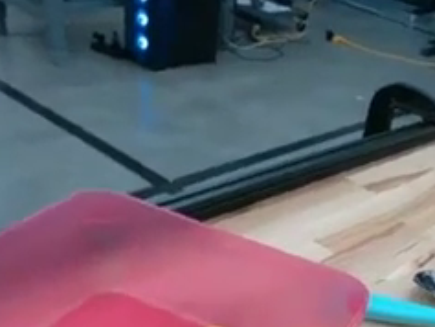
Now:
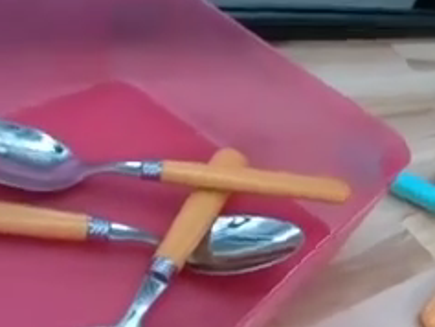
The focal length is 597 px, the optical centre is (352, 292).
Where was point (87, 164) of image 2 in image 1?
out of view
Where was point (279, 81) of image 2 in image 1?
[239, 257]
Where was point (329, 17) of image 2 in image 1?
[284, 172]
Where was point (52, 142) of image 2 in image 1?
out of view
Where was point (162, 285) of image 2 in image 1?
out of view
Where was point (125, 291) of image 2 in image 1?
out of view
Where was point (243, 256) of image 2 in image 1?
out of view
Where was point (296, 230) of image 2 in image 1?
out of view
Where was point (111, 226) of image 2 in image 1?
out of view
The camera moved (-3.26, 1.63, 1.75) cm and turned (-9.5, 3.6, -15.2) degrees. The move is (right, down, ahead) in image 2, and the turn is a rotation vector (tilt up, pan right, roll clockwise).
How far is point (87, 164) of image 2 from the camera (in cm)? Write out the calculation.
Match in image 1: out of view, so can't triangulate
Depth: about 28.0 cm
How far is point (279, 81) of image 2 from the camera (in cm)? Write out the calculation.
Match in image 1: (239, 257)
Lens distortion: small
With the camera's turn undone = (239, 257) rotated by (9.5, -3.6, 15.2) degrees = (223, 121)
Parallax in x = 223 - 279 = -56 px
Pixels from centre = 223 - 352 = -129 px
Depth = (focal length * move right - pixels from centre * move ahead) / parallax = (597 * (-3.26) - (-129) * 1.75) / (-56) = (-1946.22 - (-225.75)) / (-56) = -1720.47 / (-56) = 30.7 cm
